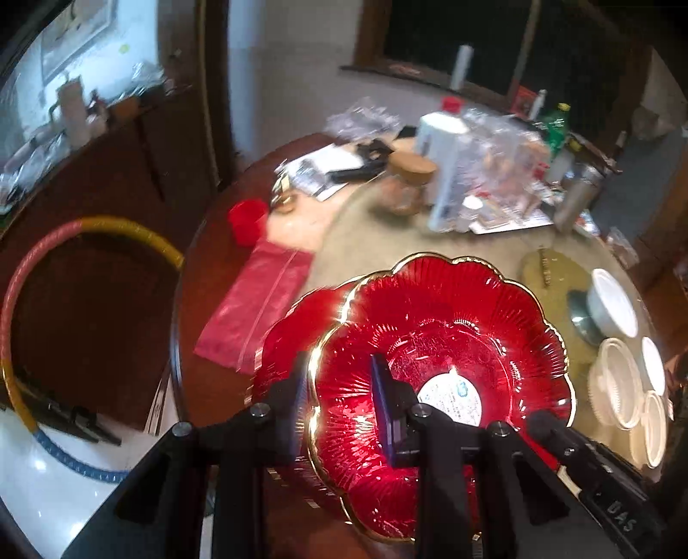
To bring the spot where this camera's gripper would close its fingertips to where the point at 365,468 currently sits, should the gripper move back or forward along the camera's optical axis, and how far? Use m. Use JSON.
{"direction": "back", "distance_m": 0.034}

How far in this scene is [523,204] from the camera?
1.374 ft

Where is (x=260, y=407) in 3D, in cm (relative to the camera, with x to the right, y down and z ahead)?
(-2.7, 3.8, 7.9)

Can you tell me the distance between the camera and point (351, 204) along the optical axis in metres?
0.417

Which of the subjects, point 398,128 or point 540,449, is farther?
point 398,128

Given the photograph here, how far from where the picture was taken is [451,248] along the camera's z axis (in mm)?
386

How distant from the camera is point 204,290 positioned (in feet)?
0.972

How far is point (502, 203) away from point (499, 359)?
0.459m

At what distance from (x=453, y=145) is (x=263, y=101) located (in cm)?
151.9

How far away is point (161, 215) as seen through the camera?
35.32 inches

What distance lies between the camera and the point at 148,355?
81.3 centimetres

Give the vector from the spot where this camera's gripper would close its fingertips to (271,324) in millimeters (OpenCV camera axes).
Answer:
(-72, -1, 136)

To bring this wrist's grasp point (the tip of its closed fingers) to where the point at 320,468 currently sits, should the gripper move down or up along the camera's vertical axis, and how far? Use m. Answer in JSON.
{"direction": "down", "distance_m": 0.034}

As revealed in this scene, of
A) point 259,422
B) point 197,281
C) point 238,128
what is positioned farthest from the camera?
point 238,128

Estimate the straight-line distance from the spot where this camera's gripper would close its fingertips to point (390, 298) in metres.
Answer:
0.040

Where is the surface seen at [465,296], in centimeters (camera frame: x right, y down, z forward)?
(7.5, 0.3, 14.7)

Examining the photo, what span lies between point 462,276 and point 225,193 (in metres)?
0.422

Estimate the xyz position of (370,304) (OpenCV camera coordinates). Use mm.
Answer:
(14, 6, 127)

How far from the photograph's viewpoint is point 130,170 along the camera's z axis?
2.176ft

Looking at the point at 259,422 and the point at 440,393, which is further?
the point at 440,393

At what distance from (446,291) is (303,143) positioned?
55.7 centimetres

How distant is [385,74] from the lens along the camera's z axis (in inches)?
40.97

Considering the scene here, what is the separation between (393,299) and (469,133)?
0.267 meters

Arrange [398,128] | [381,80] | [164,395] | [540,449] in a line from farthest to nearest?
[381,80]
[164,395]
[398,128]
[540,449]

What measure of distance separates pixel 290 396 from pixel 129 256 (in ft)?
3.076

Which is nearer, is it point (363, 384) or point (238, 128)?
point (363, 384)

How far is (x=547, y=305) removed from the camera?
31.6 cm
